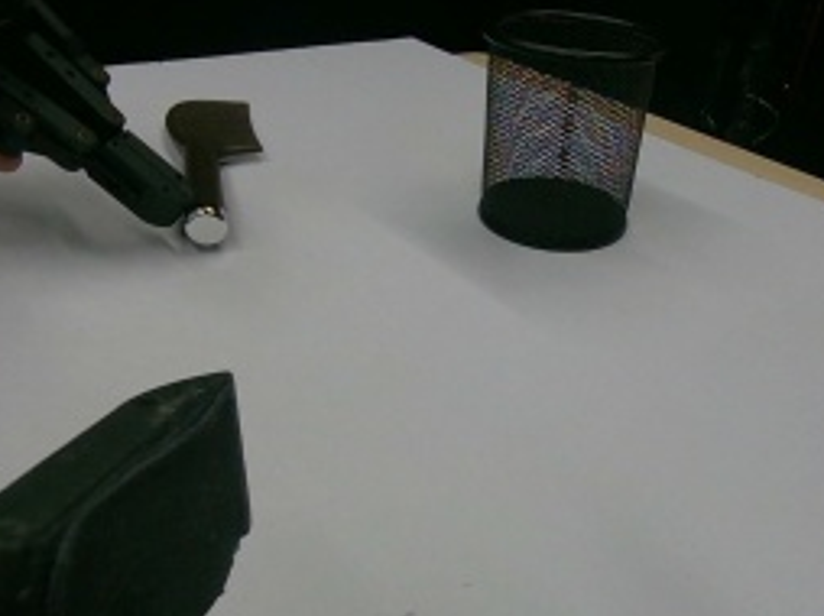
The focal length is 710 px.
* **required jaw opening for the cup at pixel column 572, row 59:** 7.5 centimeters
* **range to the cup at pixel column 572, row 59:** 30.5 centimeters
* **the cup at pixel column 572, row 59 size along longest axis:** 12.2 centimeters
